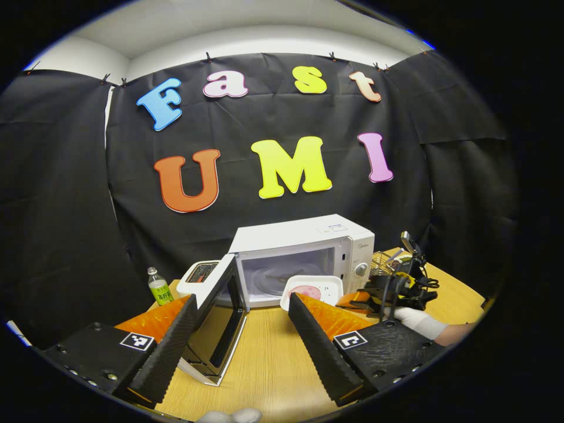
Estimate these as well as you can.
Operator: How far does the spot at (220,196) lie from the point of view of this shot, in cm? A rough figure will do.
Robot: 75 cm
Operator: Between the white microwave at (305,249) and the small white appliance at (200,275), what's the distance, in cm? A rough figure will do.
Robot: 30 cm
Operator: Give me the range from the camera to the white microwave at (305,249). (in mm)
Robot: 456 mm
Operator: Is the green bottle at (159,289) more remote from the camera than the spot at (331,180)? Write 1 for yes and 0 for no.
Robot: 0
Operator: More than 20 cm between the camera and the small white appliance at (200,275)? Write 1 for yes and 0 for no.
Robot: 1
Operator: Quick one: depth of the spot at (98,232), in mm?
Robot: 507 mm
